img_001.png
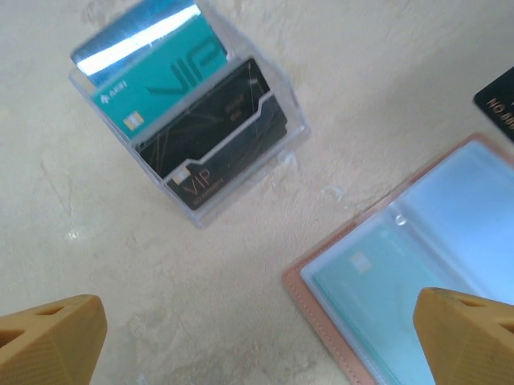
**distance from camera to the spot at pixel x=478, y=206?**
7.2 inches

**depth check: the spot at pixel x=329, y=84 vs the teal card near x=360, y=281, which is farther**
the spot at pixel x=329, y=84

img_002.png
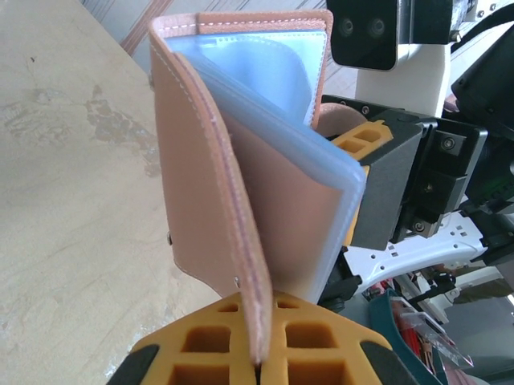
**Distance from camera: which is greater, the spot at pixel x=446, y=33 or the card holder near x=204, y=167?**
the spot at pixel x=446, y=33

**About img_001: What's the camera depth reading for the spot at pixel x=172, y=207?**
8.8 inches

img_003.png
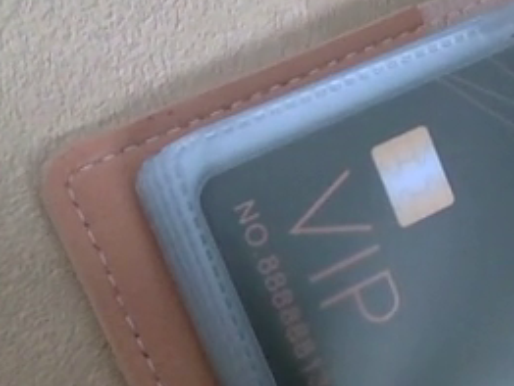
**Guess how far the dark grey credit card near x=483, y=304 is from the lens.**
4.0 inches

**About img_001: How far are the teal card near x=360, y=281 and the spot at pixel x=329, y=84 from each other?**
5.8 inches

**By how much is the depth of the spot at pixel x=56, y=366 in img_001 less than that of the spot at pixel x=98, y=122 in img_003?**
0.9 inches

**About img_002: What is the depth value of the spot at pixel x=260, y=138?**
3.0 inches

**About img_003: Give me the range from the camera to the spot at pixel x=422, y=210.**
3.9 inches

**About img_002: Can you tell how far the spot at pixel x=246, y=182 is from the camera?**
3.3 inches

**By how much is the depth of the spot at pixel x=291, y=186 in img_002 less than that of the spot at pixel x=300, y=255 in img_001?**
4.8 inches

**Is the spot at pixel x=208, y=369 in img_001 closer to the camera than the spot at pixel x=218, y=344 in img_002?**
no

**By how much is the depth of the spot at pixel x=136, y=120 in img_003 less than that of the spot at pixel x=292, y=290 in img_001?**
3.6 inches

